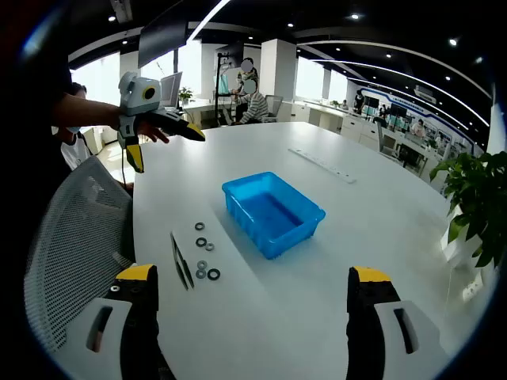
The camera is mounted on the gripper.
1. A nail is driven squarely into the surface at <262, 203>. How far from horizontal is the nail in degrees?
87 degrees
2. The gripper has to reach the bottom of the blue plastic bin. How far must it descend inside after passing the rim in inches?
2.0 inches
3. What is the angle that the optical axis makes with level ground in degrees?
34 degrees
